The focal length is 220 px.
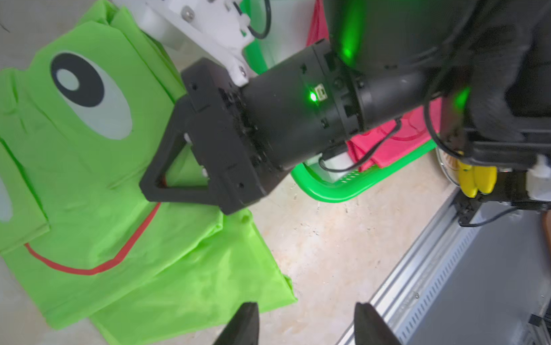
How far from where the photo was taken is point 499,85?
0.265 ft

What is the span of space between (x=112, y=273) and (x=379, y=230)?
14.59 inches

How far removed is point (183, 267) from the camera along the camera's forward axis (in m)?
0.172

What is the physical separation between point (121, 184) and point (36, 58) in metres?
0.080

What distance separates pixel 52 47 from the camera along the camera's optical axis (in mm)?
147

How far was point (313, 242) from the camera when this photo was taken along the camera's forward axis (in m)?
0.335

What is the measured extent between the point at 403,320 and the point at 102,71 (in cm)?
51.6

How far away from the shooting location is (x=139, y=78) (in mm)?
147

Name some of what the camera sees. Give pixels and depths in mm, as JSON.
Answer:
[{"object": "raincoat", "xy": [92, 177], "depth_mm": 163}]

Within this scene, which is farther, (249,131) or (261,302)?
(261,302)

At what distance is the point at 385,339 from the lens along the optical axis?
0.212 feet

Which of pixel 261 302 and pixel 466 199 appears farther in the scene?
pixel 466 199

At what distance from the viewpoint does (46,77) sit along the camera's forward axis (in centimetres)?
15.0

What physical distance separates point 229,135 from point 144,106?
79 mm

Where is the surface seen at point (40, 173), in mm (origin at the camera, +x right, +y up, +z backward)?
(-152, -1, -165)

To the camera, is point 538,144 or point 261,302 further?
point 261,302

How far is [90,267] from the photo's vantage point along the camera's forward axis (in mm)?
176

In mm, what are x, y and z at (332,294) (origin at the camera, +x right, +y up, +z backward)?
(91, -181, -342)
